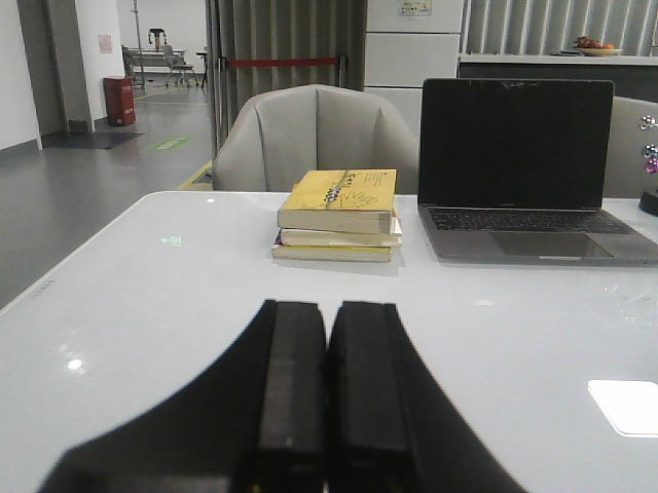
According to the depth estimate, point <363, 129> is one thousand eighty-nine millimetres from the camera.
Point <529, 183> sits seven hundred ninety-three millimetres from the camera.
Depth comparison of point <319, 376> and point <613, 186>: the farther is point <613, 186>.
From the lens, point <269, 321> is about one hundred five millimetres away.
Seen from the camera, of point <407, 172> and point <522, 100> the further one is point <407, 172>.
